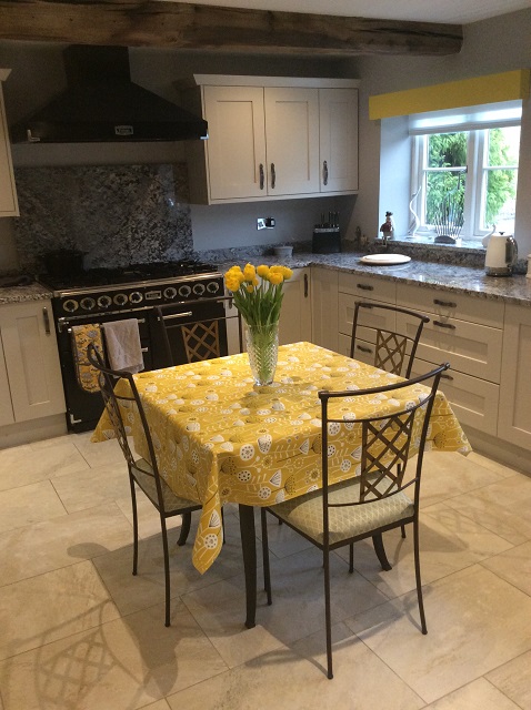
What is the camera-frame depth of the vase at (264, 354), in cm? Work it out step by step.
Edges: (262, 326), (262, 386)
True span across the view ≈ 22.6 cm
Apparent span = 386 - 326 = 60 px
Focal length ≈ 660 px
Distance = focal length * true span / apparent span = 660 * 22.6 / 60 = 248.6 cm
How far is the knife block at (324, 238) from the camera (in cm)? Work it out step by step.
Edges: (311, 241), (341, 241)
True span across the view ≈ 21.8 cm
Apparent span = 341 - 311 = 30 px
Distance = focal length * true span / apparent span = 660 * 21.8 / 30 = 479.6 cm
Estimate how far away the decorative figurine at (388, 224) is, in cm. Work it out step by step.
Edges: (386, 211), (386, 240)
True span across the view ≈ 21.3 cm
Apparent span = 240 - 211 = 29 px
Distance = focal length * true span / apparent span = 660 * 21.3 / 29 = 484.8 cm
